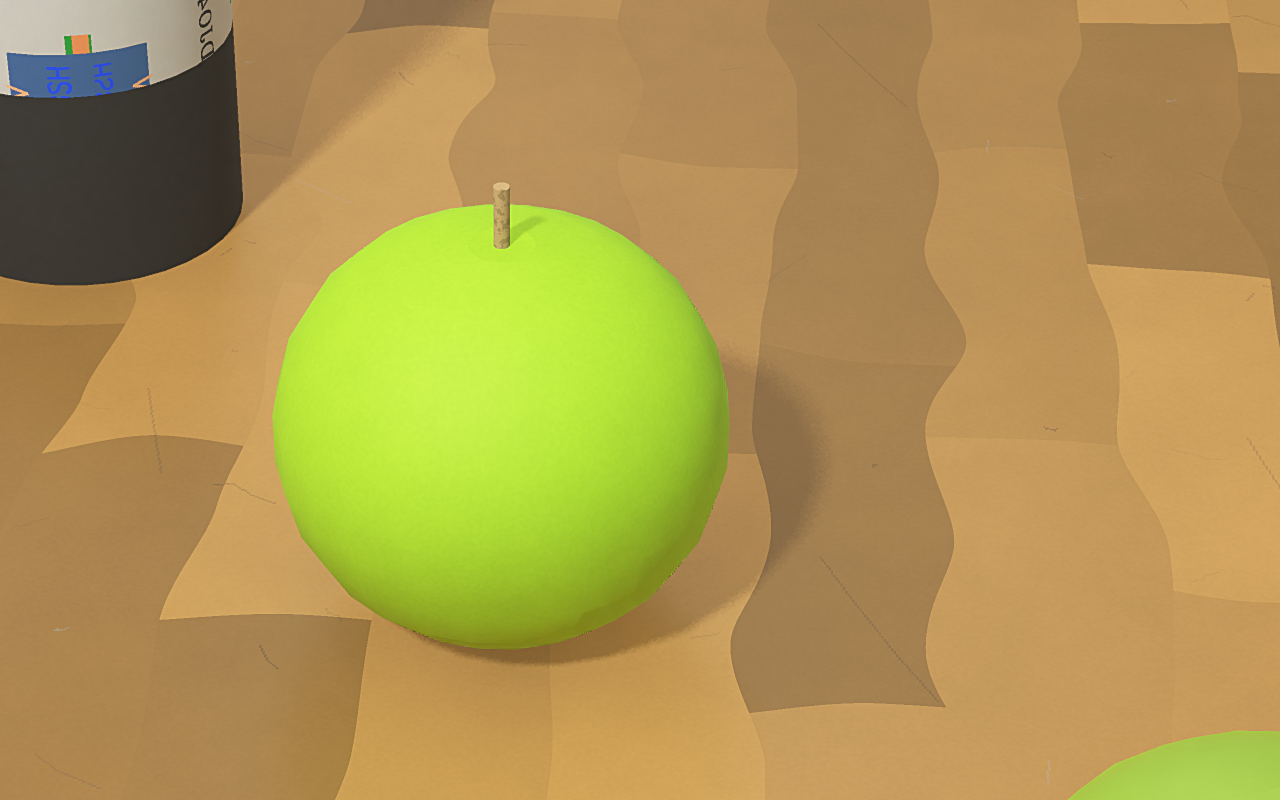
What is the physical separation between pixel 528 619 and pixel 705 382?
1.77 inches

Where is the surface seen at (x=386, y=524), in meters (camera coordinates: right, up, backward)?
(-0.038, -0.018, -0.451)

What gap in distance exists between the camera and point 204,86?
567mm

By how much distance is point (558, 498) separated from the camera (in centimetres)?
44.7

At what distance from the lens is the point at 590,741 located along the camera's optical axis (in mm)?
467

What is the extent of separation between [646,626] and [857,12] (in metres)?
0.23

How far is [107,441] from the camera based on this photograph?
0.53 m

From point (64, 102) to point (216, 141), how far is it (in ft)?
0.12

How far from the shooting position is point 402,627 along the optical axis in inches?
19.27

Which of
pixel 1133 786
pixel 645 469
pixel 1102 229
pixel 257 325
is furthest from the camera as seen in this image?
pixel 1102 229

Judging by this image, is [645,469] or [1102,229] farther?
[1102,229]

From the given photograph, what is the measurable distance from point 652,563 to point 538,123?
0.19 m

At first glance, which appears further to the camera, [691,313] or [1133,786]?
[691,313]

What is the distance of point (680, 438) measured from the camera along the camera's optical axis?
0.46 m

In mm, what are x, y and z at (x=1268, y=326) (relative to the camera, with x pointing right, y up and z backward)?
(118, 14, -571)

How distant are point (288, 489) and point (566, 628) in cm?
4.8

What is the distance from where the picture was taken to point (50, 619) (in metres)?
0.49

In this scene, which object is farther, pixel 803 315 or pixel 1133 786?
pixel 803 315

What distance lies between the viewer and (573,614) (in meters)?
0.46

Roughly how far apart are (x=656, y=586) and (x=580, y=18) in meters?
0.23

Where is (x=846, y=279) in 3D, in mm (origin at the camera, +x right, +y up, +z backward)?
(39, 23, -581)

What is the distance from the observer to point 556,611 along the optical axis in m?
0.46

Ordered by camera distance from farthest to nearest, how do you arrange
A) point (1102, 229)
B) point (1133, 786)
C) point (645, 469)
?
point (1102, 229) > point (645, 469) > point (1133, 786)
